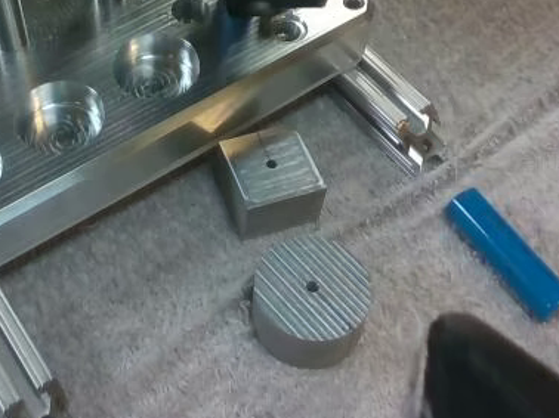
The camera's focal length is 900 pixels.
How much jaw opening does the loose blue cylinder require? Reply in plain English.
About 18mm.
Need the loose blue cylinder's length. Reply in plain English.
It's 65mm long.
Where along the depth axis is the round grey puck, counting from the camera? Reply in plain English.
The round grey puck sits about 379mm away.
